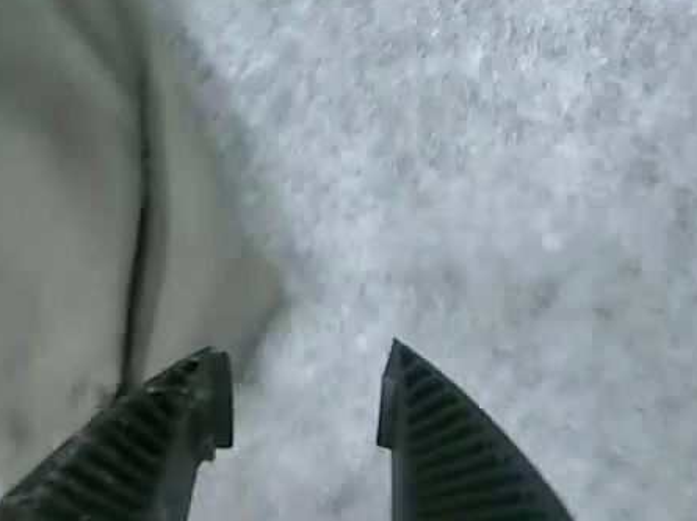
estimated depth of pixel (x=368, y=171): 198 millimetres
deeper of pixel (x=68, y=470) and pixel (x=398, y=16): pixel (x=398, y=16)
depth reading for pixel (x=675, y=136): 205 millimetres
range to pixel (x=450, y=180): 202 millimetres
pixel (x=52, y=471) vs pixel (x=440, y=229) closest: pixel (x=52, y=471)
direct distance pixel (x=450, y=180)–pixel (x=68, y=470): 136 millimetres
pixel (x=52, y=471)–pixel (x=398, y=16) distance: 140 millimetres
